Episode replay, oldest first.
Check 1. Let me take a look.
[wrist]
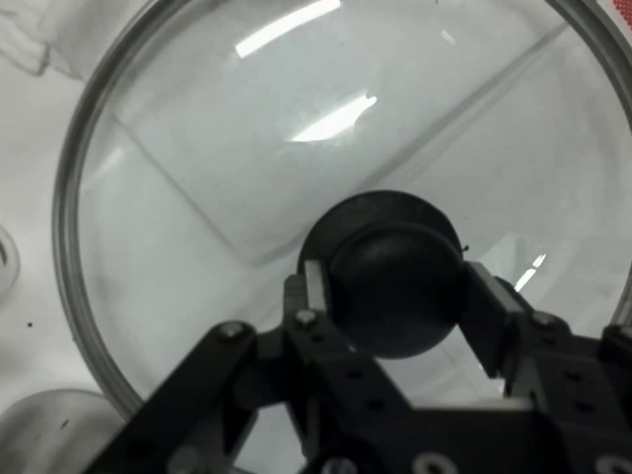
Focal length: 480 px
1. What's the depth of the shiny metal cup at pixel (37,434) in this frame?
0.217 m
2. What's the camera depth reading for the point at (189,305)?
0.237 m
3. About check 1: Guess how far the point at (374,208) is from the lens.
0.171 m
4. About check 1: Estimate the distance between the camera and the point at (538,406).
0.097 m
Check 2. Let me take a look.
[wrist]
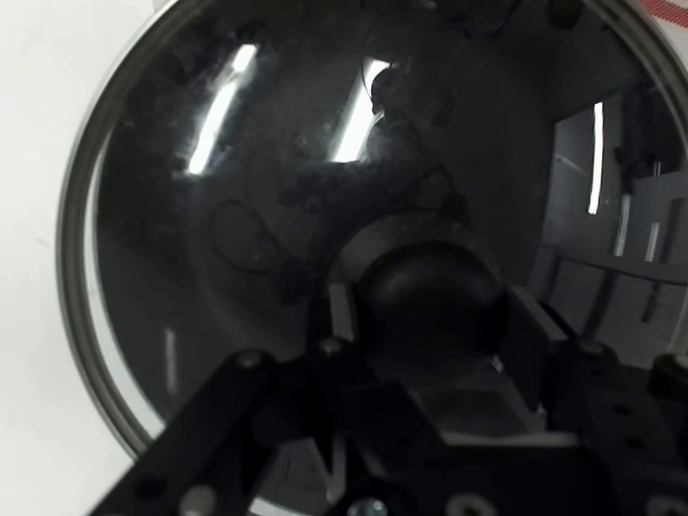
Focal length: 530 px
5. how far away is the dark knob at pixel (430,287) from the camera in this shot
0.153 m
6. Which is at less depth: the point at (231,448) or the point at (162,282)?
the point at (231,448)
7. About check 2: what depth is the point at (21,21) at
0.274 m
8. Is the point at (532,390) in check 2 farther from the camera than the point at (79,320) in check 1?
no
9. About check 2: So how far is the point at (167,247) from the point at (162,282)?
0.014 m
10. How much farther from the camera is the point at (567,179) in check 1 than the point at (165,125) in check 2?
0.040 m
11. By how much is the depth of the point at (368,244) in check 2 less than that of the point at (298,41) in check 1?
0.043 m
